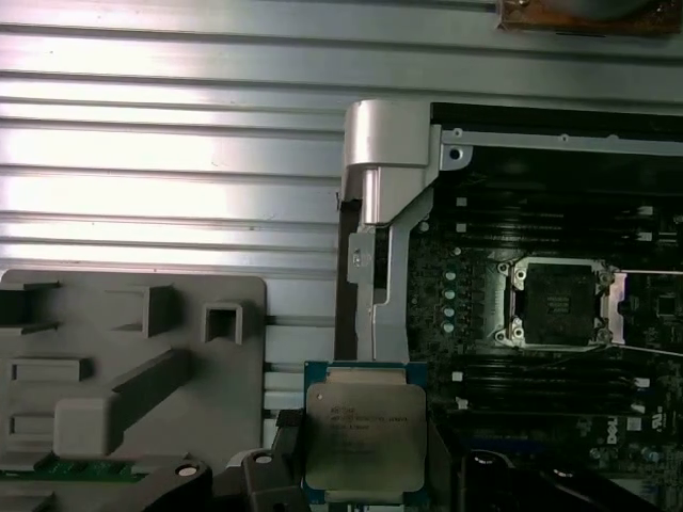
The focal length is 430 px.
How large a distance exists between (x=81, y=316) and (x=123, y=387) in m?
0.142

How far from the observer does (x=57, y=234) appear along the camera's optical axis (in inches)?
14.08

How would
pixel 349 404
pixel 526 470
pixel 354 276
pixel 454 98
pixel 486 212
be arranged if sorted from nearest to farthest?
1. pixel 526 470
2. pixel 349 404
3. pixel 354 276
4. pixel 486 212
5. pixel 454 98

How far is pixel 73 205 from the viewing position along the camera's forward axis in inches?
14.08

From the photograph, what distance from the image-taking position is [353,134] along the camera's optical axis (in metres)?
0.198

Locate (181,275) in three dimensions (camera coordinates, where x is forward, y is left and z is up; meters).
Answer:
(0.354, 0.132, -0.013)

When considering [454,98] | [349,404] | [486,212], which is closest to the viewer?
[349,404]

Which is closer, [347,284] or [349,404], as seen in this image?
[349,404]

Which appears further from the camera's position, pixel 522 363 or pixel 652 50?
pixel 652 50

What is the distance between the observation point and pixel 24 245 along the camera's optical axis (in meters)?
0.357

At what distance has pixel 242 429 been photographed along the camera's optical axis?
35.3 cm

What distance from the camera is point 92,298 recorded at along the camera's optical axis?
0.350m

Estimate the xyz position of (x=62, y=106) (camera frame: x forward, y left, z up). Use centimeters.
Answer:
(35.8, 23.7, 13.2)

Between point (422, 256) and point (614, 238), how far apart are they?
15.9 cm

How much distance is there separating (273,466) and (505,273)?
0.284 meters

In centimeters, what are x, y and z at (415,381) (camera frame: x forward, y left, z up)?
(15.8, -2.9, -4.5)

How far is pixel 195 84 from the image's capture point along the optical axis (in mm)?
361

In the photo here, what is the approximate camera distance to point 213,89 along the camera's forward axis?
36.2 cm

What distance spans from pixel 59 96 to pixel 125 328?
20.8 cm

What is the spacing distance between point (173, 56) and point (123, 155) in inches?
3.76

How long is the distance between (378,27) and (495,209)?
188 millimetres

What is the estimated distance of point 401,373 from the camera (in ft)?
0.518

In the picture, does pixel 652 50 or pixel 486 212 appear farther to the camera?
pixel 652 50
